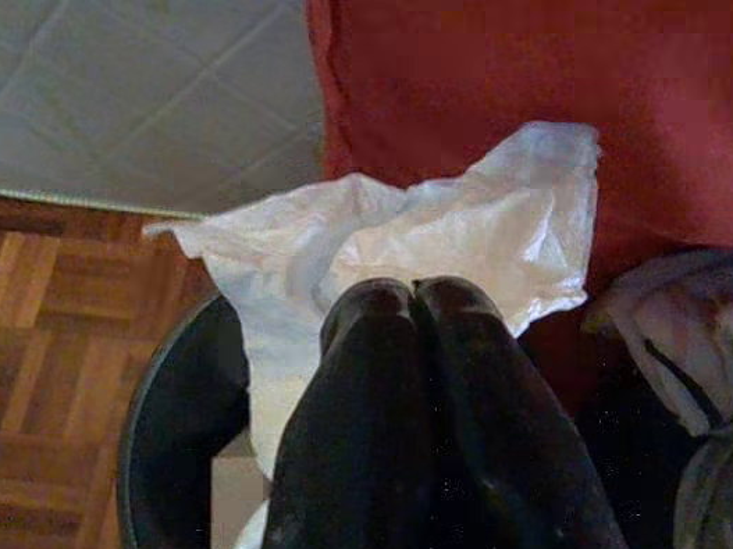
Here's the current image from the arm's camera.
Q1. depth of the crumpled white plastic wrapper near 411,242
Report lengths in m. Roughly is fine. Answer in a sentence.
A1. From the viewpoint of this photo, the crumpled white plastic wrapper near 411,242 is 0.13 metres away.

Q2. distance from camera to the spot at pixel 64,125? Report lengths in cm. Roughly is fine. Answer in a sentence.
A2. The estimated depth of the spot at pixel 64,125 from the camera is 58 centimetres.

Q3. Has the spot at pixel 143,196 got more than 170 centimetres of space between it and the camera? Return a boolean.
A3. False

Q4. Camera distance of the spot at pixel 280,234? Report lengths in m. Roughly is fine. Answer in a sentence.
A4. The camera sees the spot at pixel 280,234 at a depth of 0.13 metres.

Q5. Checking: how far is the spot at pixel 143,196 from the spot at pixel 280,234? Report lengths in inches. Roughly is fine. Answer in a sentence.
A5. As the crow flies, the spot at pixel 143,196 to the spot at pixel 280,234 is 26 inches.

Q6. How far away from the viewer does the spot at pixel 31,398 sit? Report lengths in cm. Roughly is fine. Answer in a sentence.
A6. The range from the camera to the spot at pixel 31,398 is 69 centimetres.

